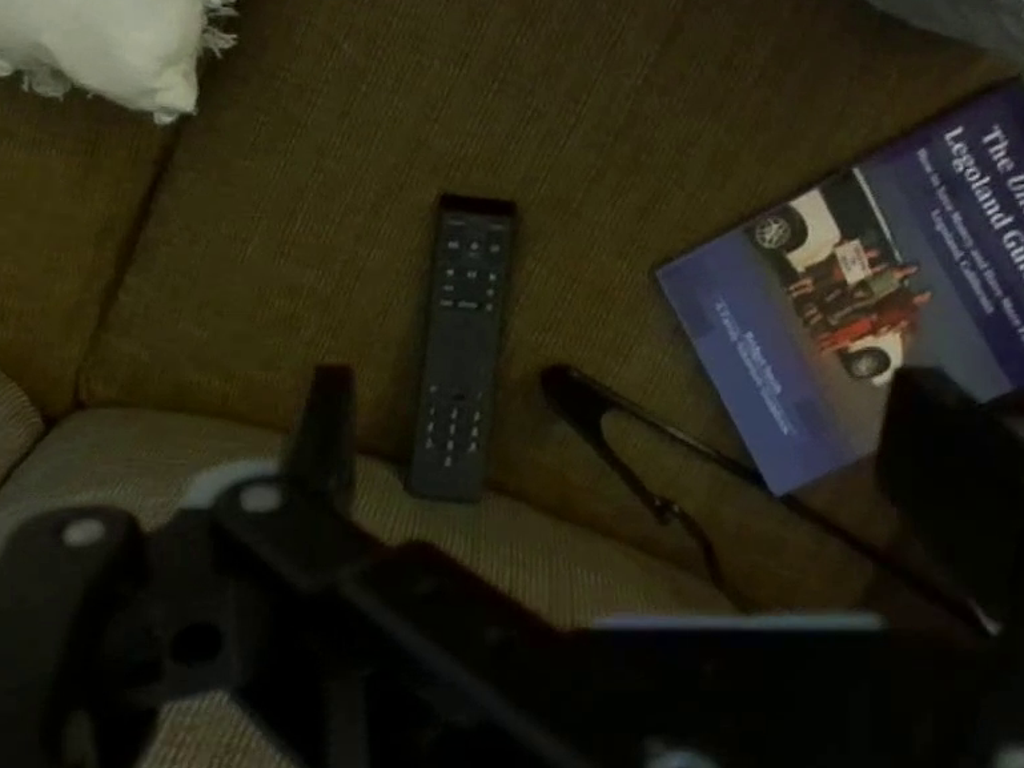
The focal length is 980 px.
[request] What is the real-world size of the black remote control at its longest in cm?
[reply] 17.9 cm
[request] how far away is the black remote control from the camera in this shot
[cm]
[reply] 57.4 cm
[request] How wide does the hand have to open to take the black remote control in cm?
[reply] 4.2 cm
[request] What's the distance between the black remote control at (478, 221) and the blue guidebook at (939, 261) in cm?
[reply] 26.3 cm
